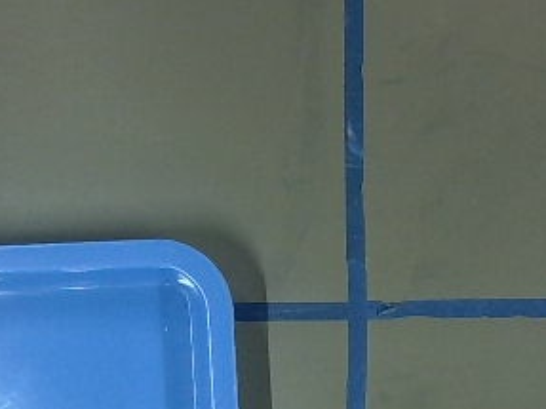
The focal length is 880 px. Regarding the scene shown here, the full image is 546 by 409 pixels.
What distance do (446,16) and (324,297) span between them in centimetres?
15.9

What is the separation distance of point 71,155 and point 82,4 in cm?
7.7

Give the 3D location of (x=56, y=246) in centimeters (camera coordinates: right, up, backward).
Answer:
(-10.7, -2.1, -44.3)

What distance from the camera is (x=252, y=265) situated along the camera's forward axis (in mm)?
471

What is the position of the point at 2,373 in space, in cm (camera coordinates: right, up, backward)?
(-14.5, -9.1, -47.4)

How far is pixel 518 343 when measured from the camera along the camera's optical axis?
18.31 inches

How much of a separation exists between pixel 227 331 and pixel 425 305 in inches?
4.25

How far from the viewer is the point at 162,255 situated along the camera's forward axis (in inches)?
17.39

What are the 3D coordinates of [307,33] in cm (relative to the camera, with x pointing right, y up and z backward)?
(1.8, 8.8, -47.1)

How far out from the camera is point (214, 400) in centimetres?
44.1

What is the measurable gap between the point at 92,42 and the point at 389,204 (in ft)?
0.578

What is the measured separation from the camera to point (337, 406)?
1.536 feet

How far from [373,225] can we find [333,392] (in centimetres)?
9.2

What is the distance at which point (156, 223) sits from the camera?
473mm

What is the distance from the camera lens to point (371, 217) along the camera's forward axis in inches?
18.45

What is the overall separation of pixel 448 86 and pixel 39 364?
0.262 metres

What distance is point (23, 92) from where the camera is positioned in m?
0.476

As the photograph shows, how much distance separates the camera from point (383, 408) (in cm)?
46.7
